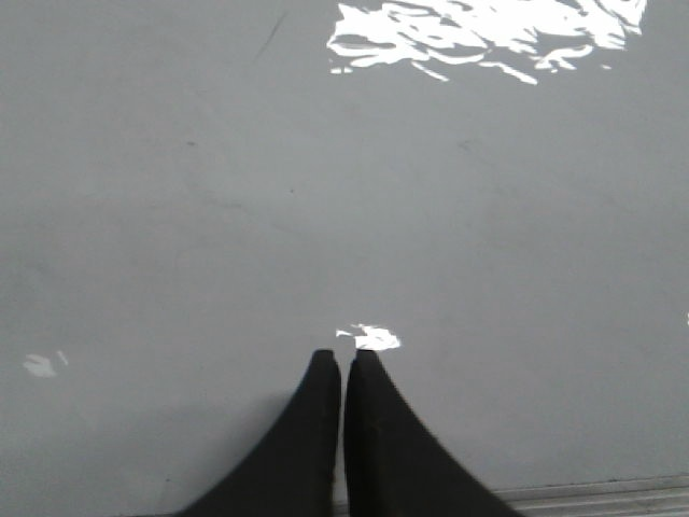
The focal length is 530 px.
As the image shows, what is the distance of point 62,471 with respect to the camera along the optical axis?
0.138 metres

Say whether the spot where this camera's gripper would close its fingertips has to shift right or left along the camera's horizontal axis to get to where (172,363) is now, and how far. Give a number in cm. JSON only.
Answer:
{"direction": "left", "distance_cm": 4.5}

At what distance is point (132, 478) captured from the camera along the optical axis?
0.139m

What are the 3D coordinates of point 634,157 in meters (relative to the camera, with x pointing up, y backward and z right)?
(0.023, -0.157, 0.085)

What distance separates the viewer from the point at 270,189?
148 mm

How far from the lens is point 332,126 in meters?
0.151

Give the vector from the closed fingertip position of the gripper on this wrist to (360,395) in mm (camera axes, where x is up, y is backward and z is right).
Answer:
(6, 25, 3)

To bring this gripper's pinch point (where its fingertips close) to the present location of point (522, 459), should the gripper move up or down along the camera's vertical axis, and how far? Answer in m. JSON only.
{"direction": "down", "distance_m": 0.028}

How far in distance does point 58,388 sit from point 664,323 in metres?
0.167

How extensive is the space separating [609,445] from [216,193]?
0.129 meters

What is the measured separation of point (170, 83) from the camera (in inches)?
5.84

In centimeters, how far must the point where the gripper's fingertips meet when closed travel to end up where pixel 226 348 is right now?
4.2

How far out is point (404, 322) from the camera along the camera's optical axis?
14.8 cm

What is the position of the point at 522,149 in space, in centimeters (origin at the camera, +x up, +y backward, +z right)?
(2.5, -15.5, 5.2)

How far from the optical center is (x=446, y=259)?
150mm

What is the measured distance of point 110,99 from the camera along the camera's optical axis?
147 millimetres

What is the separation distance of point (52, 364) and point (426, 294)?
101 mm

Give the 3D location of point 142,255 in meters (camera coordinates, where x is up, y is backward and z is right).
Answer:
(-0.005, -0.144, -0.055)

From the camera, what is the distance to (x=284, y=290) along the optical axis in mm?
146

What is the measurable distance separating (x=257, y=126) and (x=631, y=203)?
0.110 metres
